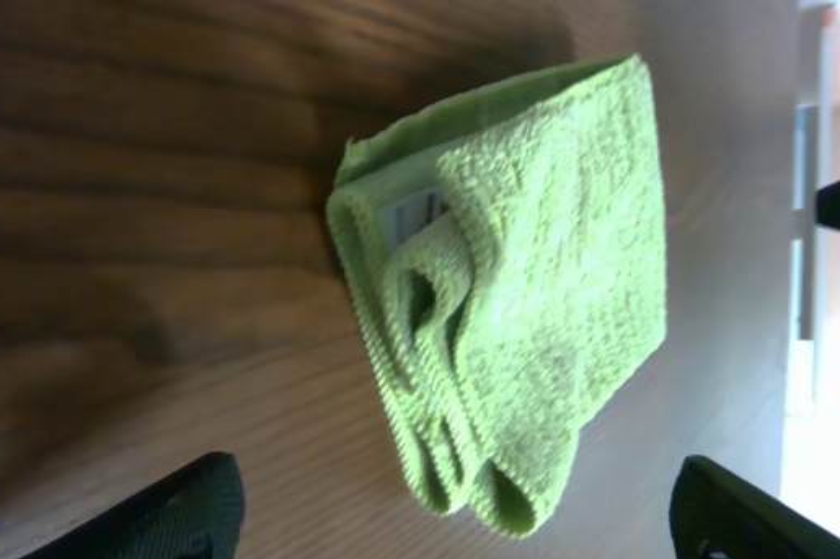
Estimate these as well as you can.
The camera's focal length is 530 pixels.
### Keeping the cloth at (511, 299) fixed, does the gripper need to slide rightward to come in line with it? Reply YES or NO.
YES.

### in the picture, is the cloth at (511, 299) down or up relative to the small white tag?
Down.

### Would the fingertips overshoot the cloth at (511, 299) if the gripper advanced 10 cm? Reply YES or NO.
YES.

